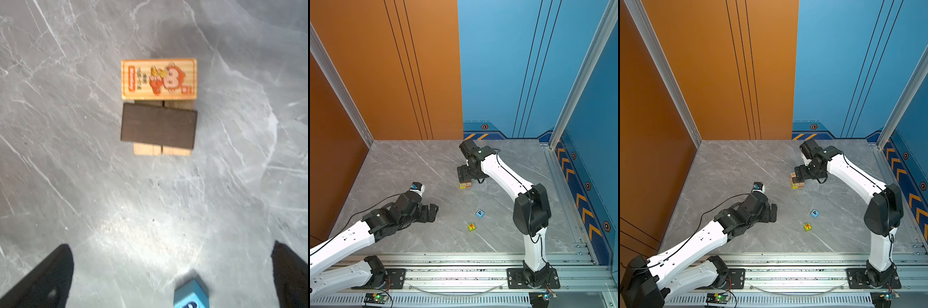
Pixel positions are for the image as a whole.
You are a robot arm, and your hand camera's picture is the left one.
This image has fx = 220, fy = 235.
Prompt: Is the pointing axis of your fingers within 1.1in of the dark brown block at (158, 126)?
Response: Yes.

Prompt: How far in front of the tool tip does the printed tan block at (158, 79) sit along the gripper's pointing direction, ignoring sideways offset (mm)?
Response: Roughly 106mm.

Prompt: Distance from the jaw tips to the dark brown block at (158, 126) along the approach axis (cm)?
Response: Roughly 9.3cm.

